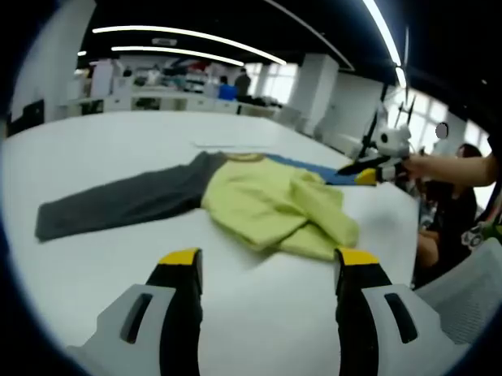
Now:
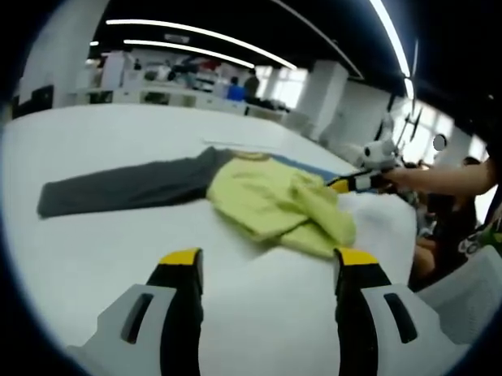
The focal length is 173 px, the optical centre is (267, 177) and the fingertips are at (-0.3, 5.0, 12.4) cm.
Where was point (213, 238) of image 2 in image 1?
[210, 248]
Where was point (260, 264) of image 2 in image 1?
[259, 271]
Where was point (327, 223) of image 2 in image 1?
[328, 224]
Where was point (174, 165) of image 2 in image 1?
[167, 174]
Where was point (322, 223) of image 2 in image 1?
[321, 224]
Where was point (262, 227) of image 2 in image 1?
[261, 234]
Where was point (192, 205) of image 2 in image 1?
[187, 216]
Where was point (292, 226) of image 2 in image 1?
[292, 229]
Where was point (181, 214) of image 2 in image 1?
[177, 226]
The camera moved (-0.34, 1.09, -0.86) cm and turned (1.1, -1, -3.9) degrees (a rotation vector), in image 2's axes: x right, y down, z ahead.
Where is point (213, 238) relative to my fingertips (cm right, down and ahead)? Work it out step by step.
Same point in image 1: (210, 248)
Lens distortion: too large to triangulate
Depth by eye: about 19.2 cm
Right of the camera: about -6.5 cm
Down from the camera: about 7.3 cm
Offset = (right, down, depth) - fingertips = (-6.5, 7.3, 19.2) - (-0.3, 5.0, 12.4) = (-6.2, 2.3, 6.8) cm
Between the fingers? no
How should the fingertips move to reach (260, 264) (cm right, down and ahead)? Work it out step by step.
Same point in image 1: (259, 271)
Lens distortion: too large to triangulate
Depth by eye: about 18.0 cm
Right of the camera: about -0.8 cm
Down from the camera: about 9.9 cm
Offset = (right, down, depth) - fingertips = (-0.8, 9.9, 18.0) - (-0.3, 5.0, 12.4) = (-0.5, 4.9, 5.6) cm
Between the fingers? no
